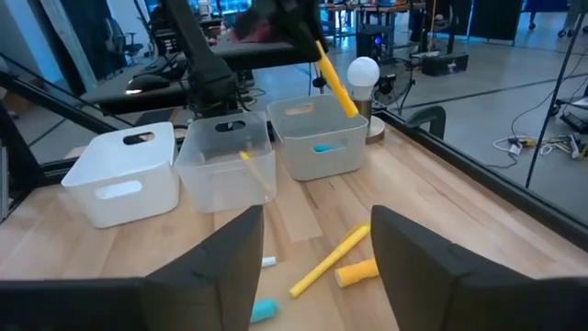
Operator: Distance from the jaw tips to the yellow marker seen at (356, 235) along the approach axis (millimeters)?
Robot: 210
Operator: what's the side-to-side gap from the fingers to the yellow marker seen at (356, 235)
Measure in millimeters. Use signs: + is right.
Robot: +66
Operator: Where is the yellow marker seen at (356, 235) vertically relative to where my hand is pointing, in the wrist camera image (millimeters)? Use signs: + is up.
Robot: -146
